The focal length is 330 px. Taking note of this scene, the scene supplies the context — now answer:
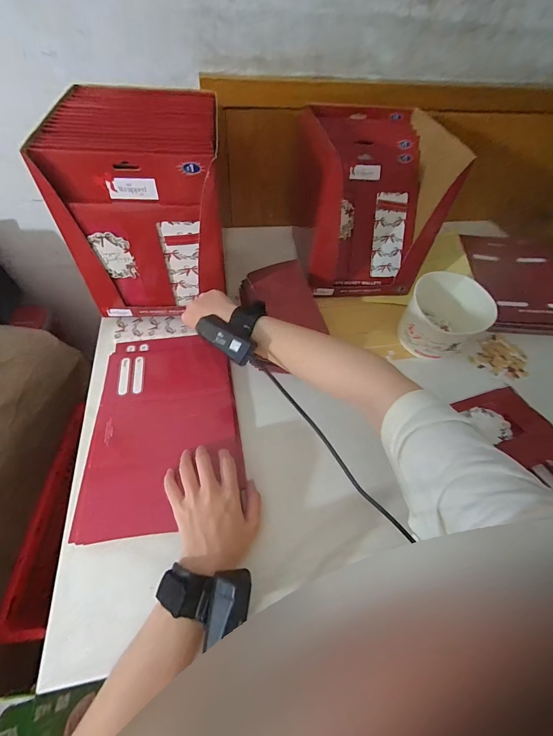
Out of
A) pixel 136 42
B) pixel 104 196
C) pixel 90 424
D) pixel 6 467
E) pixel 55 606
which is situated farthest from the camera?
pixel 6 467

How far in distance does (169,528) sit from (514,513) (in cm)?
33.6

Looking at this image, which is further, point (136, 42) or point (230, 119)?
point (230, 119)

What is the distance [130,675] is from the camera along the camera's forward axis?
28.5 cm

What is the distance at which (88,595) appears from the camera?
0.338 meters

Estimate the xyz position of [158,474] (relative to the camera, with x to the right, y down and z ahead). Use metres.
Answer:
(-0.149, 0.134, 0.411)

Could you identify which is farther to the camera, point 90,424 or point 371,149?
point 371,149

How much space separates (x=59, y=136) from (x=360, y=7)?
0.514 meters

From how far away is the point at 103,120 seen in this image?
370mm

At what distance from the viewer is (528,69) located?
0.688 meters

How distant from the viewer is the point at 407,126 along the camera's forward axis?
595mm

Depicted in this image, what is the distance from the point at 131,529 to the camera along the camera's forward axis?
0.372 meters

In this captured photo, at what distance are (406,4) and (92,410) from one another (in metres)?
0.811

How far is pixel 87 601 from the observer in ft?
1.102

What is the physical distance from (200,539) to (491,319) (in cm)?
50.6

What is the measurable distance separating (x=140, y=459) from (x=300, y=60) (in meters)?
0.691

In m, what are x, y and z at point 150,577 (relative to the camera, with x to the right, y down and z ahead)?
(-0.138, 0.229, 0.356)

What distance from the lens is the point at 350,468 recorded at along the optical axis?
14.74 inches

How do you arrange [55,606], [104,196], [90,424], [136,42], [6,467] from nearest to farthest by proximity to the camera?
1. [55,606]
2. [104,196]
3. [90,424]
4. [136,42]
5. [6,467]

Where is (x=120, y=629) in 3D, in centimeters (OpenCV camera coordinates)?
(-15.9, 26.7, 33.1)

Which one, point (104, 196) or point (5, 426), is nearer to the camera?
point (104, 196)

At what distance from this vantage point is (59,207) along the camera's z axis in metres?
0.383

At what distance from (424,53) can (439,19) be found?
1.75 inches
